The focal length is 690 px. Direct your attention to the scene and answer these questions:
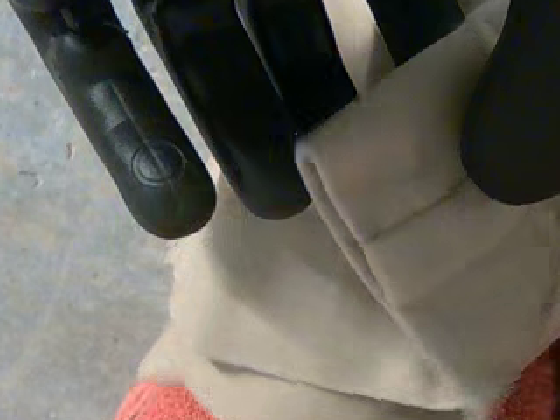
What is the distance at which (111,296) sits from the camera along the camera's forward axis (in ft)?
1.707

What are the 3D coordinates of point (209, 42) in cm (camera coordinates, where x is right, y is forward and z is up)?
(-1.2, 12.6, 3.0)

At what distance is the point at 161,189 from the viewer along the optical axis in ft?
0.396

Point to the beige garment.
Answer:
(459, 307)

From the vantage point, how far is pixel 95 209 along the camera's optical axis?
1.696 feet

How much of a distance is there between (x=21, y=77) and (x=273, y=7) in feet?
1.344

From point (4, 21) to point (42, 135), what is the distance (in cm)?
8.2

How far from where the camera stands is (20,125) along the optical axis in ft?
1.649

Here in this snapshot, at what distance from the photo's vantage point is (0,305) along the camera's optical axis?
1.638 ft

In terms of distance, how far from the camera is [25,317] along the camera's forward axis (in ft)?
1.653

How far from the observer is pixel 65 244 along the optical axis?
20.13 inches

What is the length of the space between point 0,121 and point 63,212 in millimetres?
75

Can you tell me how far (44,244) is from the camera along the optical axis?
1.664 feet

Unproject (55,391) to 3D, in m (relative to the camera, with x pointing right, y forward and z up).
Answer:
(-0.160, 0.509, -0.130)
